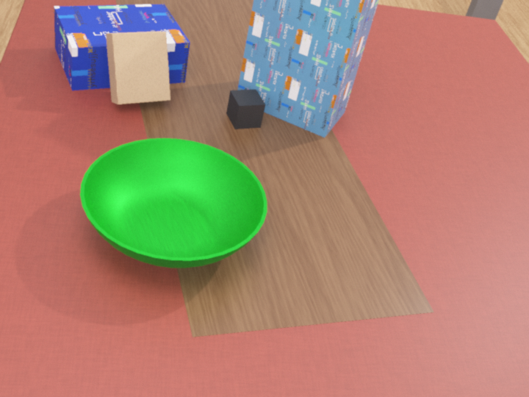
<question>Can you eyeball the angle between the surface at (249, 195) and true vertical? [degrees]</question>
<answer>32 deg.</answer>
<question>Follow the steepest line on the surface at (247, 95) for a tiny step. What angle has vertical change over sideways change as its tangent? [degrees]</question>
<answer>0 deg.</answer>
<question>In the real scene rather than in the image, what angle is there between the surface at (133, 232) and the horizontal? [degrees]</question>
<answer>2 deg.</answer>
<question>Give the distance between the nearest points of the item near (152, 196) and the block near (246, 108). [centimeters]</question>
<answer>9.7 centimeters.</answer>
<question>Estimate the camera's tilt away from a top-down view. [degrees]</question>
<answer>51 deg.</answer>
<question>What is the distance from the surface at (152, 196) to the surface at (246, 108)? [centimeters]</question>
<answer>16.0 centimeters.</answer>
